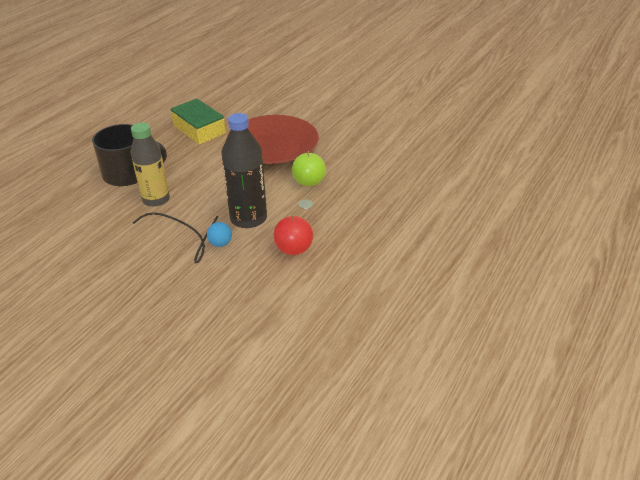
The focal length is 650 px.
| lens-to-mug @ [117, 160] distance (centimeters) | 113 |
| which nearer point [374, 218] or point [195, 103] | point [374, 218] |
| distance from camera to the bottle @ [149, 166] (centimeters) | 107 |
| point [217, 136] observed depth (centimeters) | 129 |
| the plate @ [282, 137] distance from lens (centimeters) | 128 |
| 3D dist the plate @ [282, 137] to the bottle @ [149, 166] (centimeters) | 31 |
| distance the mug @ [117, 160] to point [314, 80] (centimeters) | 53 |
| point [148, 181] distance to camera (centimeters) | 109 |
